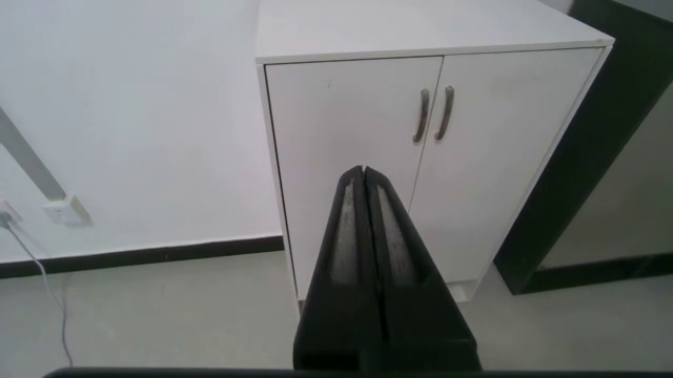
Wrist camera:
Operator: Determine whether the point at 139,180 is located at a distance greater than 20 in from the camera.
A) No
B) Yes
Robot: B) Yes
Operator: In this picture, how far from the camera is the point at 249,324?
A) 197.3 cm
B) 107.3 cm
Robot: B) 107.3 cm
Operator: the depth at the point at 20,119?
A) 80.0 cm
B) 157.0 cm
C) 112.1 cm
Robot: A) 80.0 cm
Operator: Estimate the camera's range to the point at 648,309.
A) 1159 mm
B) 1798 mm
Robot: A) 1159 mm
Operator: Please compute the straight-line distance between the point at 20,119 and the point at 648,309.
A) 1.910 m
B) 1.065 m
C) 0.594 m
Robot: A) 1.910 m
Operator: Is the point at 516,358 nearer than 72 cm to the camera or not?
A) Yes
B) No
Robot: B) No
